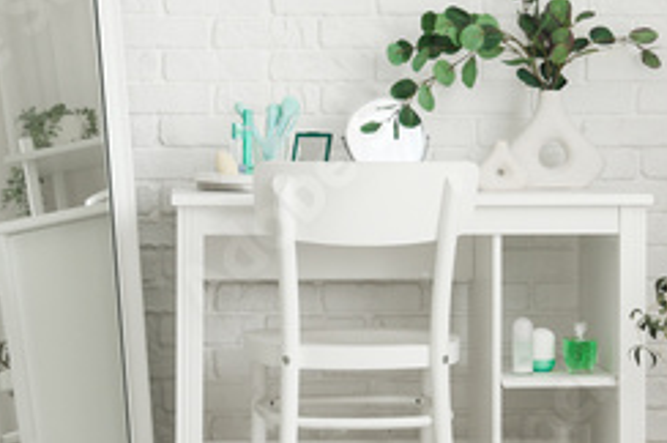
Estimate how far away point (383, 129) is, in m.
3.342
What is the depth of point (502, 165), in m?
3.266
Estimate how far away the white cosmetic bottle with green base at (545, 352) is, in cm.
314.5
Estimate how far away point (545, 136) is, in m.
3.311
